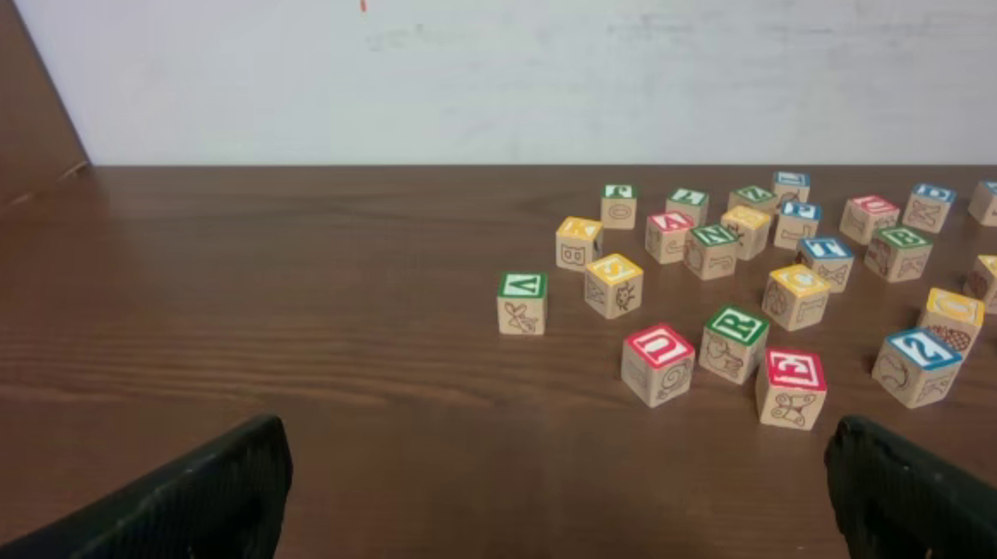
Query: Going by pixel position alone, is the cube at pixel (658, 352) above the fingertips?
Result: Yes
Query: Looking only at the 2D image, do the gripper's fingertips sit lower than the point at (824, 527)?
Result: No
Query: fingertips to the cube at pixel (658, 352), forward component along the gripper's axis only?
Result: Approximately 185 millimetres
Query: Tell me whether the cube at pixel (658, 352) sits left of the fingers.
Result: No
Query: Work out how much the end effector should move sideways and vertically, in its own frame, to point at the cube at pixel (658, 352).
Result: 59 millimetres to the right, 116 millimetres down
